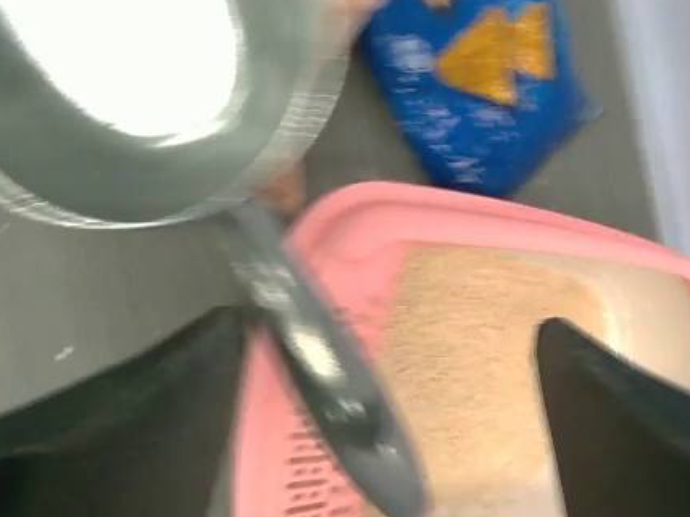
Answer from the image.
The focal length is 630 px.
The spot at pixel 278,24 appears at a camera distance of 15.5 centimeters.
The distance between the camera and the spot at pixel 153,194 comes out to 15.2 centimeters.
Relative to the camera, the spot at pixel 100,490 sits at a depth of 8.4 centimeters.
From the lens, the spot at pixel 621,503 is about 9.0 centimeters away.
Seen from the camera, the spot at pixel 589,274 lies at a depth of 51.0 centimeters.
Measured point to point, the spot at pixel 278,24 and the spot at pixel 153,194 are 5.1 centimeters apart.
